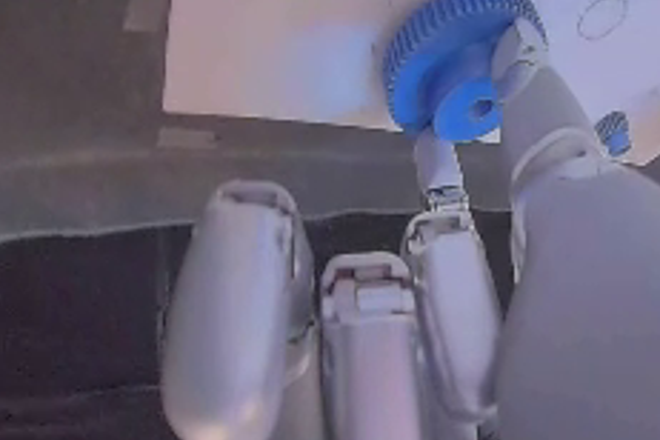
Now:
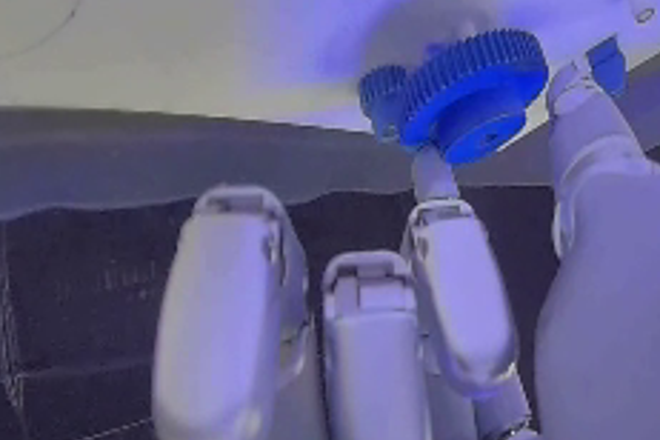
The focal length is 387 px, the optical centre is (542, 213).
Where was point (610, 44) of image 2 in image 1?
out of view
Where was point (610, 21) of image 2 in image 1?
out of view
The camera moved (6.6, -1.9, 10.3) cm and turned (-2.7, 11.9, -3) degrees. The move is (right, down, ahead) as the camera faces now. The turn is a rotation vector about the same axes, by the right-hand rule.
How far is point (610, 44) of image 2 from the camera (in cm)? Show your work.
In image 1: out of view, so can't triangulate
Estimated depth ~ 20.7 cm
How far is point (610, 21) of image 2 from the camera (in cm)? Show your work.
In image 1: out of view, so can't triangulate
Estimated depth ~ 19.1 cm
